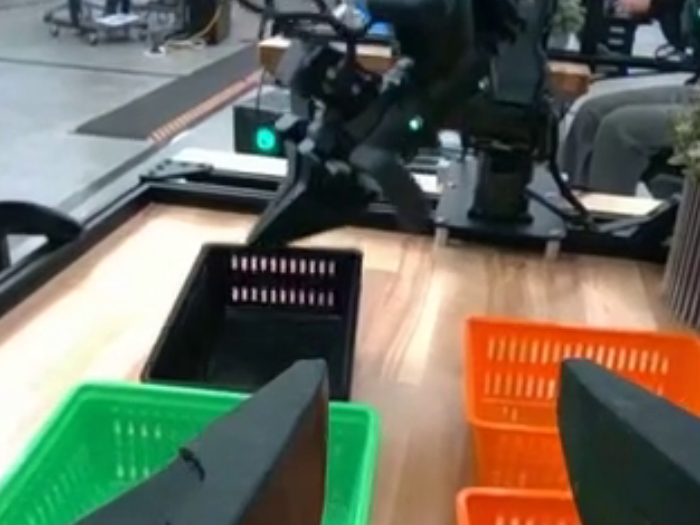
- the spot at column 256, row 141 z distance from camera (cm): 257
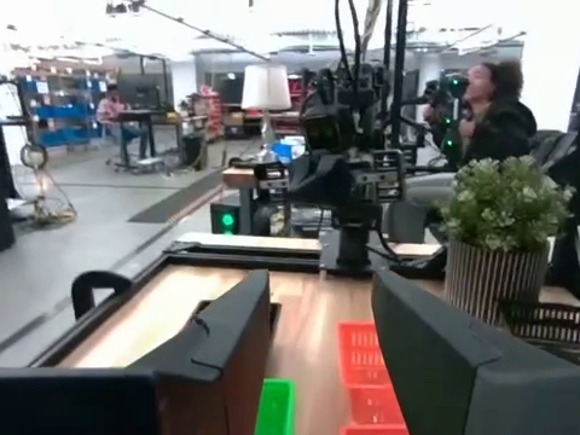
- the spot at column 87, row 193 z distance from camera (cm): 466
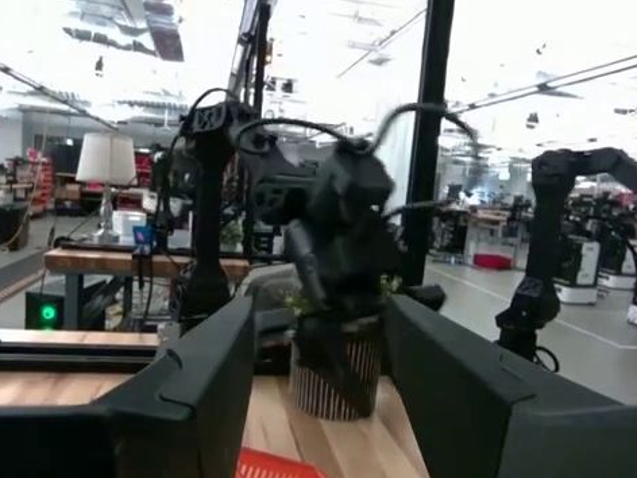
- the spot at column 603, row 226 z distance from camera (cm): 475
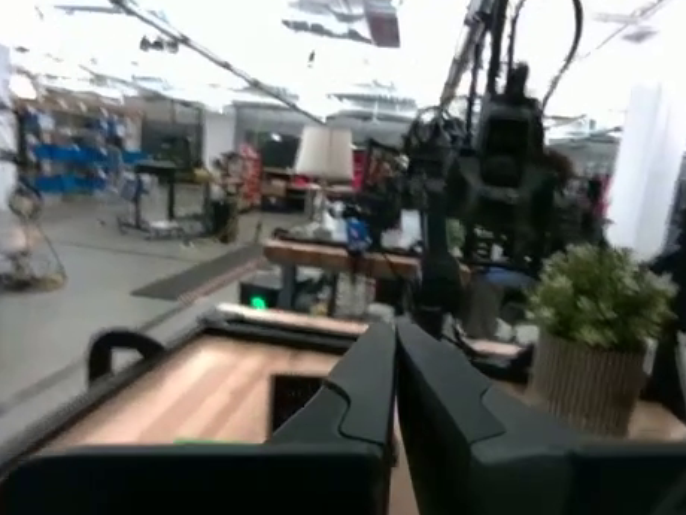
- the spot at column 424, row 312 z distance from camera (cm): 76
